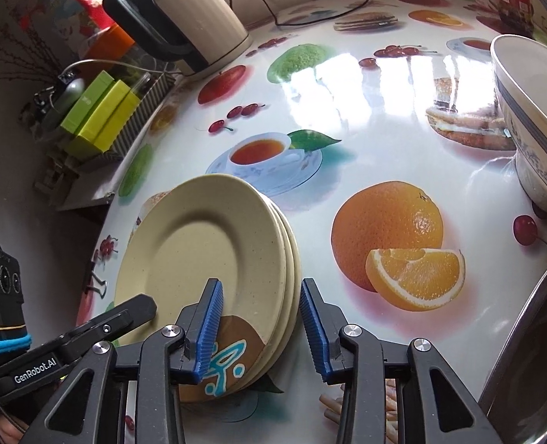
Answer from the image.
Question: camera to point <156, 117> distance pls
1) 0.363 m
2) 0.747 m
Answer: 1) 0.363 m

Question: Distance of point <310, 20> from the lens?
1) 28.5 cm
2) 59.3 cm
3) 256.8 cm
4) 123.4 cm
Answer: 1) 28.5 cm

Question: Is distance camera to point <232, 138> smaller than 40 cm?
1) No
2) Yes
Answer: 2) Yes

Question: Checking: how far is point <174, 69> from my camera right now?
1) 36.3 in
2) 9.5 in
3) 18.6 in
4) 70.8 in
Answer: 3) 18.6 in

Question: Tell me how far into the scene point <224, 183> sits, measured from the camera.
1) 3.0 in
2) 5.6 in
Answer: 2) 5.6 in

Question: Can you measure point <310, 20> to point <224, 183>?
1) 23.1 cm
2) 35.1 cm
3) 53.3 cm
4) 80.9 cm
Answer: 2) 35.1 cm

